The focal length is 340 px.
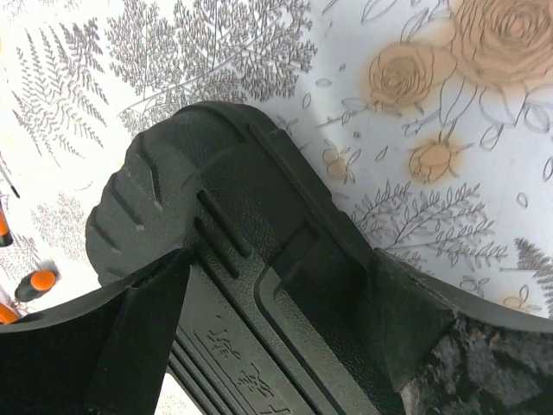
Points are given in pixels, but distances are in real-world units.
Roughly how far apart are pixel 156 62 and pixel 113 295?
0.531ft

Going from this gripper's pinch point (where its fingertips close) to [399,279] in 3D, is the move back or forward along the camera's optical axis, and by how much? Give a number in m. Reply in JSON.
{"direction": "back", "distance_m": 0.044}

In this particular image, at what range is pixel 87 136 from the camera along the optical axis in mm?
262

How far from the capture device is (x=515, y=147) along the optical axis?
0.134m

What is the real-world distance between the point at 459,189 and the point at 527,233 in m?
0.033

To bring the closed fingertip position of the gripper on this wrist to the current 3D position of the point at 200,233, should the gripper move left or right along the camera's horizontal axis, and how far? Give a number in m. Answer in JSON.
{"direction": "left", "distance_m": 0.032}

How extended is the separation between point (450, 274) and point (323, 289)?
76 millimetres

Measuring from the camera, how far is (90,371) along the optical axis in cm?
7.1

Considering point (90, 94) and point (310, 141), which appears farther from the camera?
point (90, 94)

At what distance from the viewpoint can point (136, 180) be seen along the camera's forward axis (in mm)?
155

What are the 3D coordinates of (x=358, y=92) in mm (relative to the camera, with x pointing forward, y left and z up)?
(154, -36, 54)

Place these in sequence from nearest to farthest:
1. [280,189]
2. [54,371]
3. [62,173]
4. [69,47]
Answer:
[54,371]
[280,189]
[69,47]
[62,173]

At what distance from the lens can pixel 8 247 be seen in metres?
0.436

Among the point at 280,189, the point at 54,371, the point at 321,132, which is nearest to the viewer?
the point at 54,371

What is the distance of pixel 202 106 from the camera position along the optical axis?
0.478 feet

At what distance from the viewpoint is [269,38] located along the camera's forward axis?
0.537 ft

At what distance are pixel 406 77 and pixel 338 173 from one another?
0.179 ft

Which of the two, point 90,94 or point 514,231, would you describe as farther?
point 90,94

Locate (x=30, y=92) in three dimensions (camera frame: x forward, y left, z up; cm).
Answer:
(27.6, 20.6, 9.8)

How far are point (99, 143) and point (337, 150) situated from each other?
0.626 ft

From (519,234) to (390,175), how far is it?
6.0 cm

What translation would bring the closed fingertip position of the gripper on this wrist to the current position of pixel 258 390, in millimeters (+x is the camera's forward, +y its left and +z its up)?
(6, 9, -64)

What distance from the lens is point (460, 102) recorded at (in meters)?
0.137

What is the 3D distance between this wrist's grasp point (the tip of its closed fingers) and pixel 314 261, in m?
0.021

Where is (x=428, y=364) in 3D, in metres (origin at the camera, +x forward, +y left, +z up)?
(0.085, -0.038, -0.039)

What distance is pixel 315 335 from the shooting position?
0.415 ft

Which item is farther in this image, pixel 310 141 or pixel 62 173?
pixel 62 173
